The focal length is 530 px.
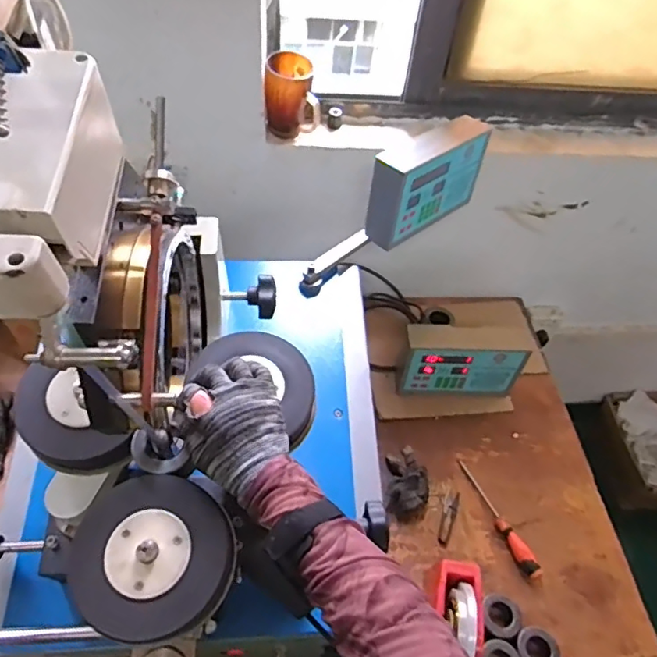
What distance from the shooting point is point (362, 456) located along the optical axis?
747mm

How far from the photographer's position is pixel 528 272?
1.207 meters

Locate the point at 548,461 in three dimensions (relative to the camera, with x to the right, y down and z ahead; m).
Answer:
(0.405, 0.244, 0.979)

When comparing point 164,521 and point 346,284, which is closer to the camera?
point 164,521

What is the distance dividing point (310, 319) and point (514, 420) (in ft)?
1.542

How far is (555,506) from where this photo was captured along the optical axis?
3.056ft

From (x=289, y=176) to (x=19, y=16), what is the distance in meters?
0.721

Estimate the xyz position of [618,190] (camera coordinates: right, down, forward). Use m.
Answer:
(0.561, -0.266, 1.031)

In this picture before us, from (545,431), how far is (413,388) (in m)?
0.263

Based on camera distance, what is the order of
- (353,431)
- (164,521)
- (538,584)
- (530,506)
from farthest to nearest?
1. (530,506)
2. (538,584)
3. (353,431)
4. (164,521)

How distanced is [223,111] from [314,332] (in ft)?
1.278

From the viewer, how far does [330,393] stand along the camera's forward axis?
0.795 m

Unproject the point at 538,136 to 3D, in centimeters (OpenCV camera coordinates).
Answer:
(39.2, -35.9, 99.4)

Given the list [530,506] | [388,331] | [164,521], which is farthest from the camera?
[388,331]

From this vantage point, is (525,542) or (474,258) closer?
(525,542)

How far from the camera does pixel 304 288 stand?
2.927 feet

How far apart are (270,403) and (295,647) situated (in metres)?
0.449

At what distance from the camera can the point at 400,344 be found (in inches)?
43.09

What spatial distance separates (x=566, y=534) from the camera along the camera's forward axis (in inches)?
35.66

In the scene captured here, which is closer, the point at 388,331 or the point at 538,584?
the point at 538,584

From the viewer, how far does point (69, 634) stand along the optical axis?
1.688ft

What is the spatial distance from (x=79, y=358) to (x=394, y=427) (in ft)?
2.558

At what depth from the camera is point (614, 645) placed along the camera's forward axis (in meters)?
0.804
